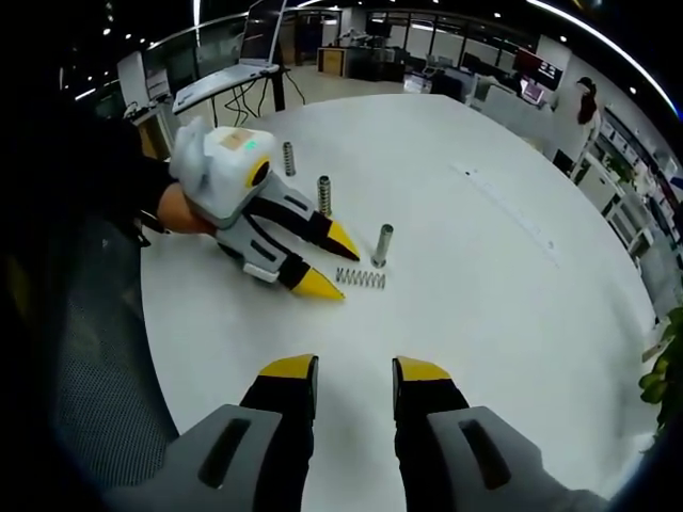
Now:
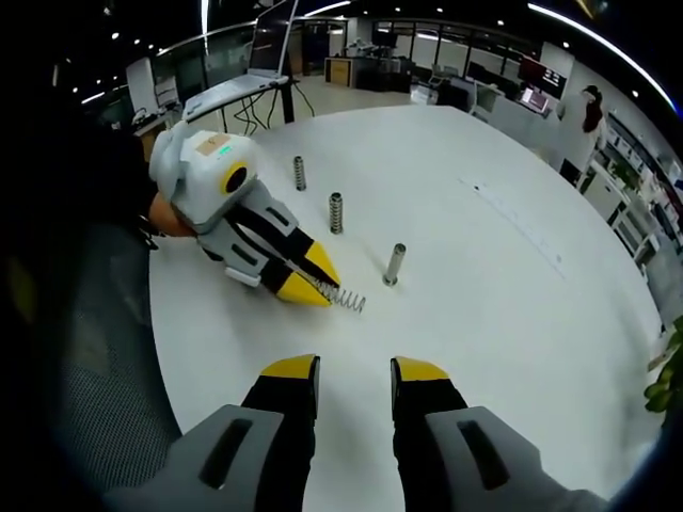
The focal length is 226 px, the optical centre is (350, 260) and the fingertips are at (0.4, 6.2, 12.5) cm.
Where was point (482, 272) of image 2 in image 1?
[473, 256]
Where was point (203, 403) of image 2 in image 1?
[198, 398]
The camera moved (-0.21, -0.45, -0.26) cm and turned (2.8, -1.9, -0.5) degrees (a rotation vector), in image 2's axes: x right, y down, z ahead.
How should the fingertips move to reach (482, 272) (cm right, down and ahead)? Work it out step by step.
Match in image 1: (473, 256)
Lens distortion: too large to triangulate
Estimated depth ≈ 26.6 cm
Right of the camera ≈ 17.7 cm
Down from the camera ≈ 1.6 cm
Offset = (right, down, depth) - fingertips = (17.7, 1.6, 26.6) - (0.4, 6.2, 12.5) = (17.3, -4.6, 14.1) cm
Would closing now pinch that exact spot? no
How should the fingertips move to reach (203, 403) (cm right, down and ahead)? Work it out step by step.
Match in image 1: (198, 398)
Lens distortion: too large to triangulate
Estimated depth ≈ 15.9 cm
Right of the camera ≈ -15.0 cm
Down from the camera ≈ 14.6 cm
Offset = (right, down, depth) - fingertips = (-15.0, 14.6, 15.9) - (0.4, 6.2, 12.5) = (-15.4, 8.4, 3.4) cm
Would closing now pinch that exact spot? no
